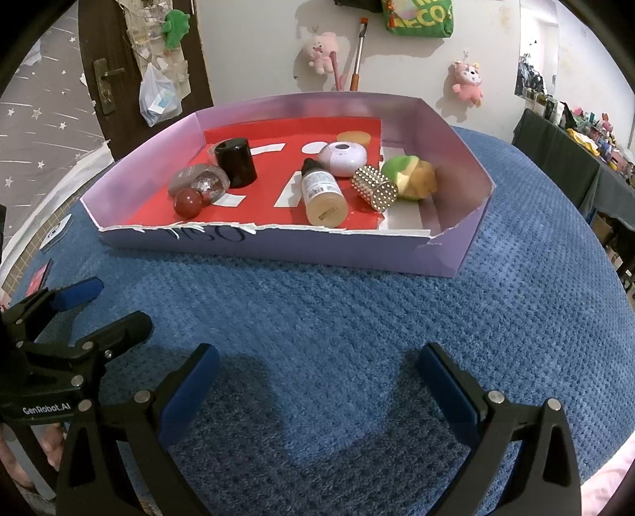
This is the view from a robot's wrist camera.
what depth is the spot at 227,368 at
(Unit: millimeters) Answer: 115 millimeters
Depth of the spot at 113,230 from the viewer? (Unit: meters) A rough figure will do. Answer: 0.14 meters
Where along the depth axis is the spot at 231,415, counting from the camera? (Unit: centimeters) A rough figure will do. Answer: 10 centimeters
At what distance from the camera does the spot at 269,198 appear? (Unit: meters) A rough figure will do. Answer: 0.20 meters
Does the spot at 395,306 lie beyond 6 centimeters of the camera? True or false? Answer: true
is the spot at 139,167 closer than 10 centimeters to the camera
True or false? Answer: false
